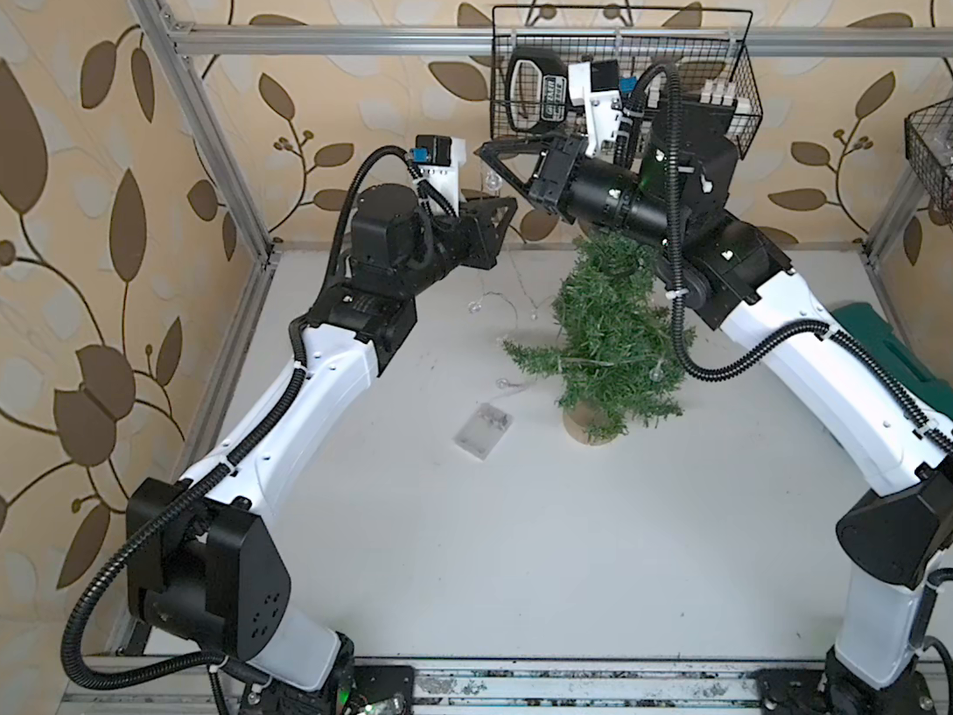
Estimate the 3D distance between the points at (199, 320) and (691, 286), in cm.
79.6
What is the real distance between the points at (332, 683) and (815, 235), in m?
1.10
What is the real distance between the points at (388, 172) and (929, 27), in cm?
86.9
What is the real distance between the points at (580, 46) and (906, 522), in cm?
73.8
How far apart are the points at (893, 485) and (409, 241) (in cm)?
44.8
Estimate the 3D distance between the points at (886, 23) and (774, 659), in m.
0.89
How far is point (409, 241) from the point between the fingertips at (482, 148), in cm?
11.4
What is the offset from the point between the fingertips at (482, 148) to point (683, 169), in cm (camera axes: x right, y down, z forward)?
16.3, 4.8, -12.7
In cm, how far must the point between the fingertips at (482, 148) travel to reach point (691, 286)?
24.4
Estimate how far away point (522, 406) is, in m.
1.01
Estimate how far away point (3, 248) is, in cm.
67.3
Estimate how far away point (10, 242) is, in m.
0.69
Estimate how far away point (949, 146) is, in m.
0.85
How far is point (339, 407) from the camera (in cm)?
54.3
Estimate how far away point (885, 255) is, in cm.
124.5
